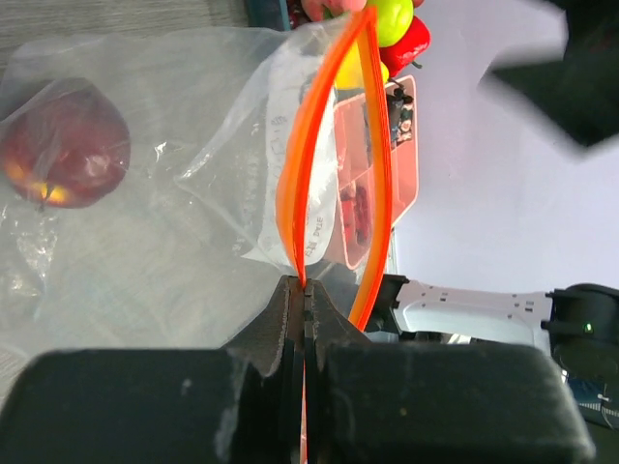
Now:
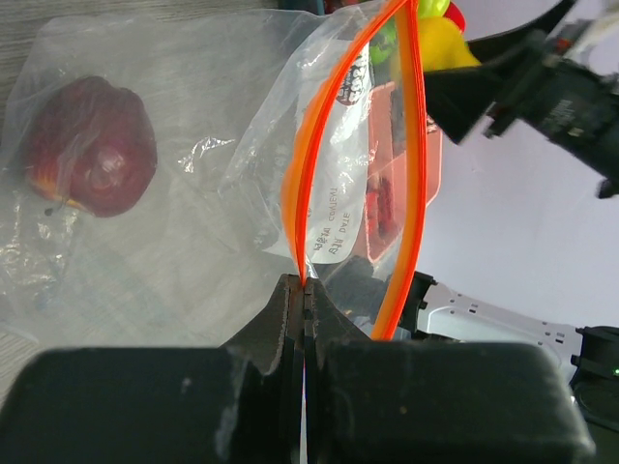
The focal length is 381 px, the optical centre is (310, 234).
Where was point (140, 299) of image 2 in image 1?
[119, 300]
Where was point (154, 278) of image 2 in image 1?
[131, 281]
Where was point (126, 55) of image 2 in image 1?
[95, 74]
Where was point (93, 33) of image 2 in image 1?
[63, 55]
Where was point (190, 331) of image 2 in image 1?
[169, 330]
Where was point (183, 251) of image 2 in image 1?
[158, 254]
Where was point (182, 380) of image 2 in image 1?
on the gripper
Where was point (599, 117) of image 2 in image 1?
moved
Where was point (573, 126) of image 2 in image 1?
moved
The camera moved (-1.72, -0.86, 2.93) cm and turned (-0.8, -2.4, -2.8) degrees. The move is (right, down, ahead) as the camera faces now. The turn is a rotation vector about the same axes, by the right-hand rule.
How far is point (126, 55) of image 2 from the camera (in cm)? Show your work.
Match in image 1: (95, 74)
Lens distortion: small
With the camera's turn undone = (95, 74) rotated by (0.8, 2.4, 2.8) degrees = (122, 62)
Disparity in y = 62 - 55 = 7 px, too small to triangulate
Estimated depth ~ 29.5 cm
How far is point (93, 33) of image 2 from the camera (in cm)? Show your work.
Match in image 1: (63, 55)
Lens distortion: small
With the camera's turn undone = (63, 55) rotated by (0.8, 2.4, 2.8) degrees = (92, 42)
Disparity in y = 42 - 33 = 9 px, too small to triangulate
Estimated depth ~ 27.3 cm
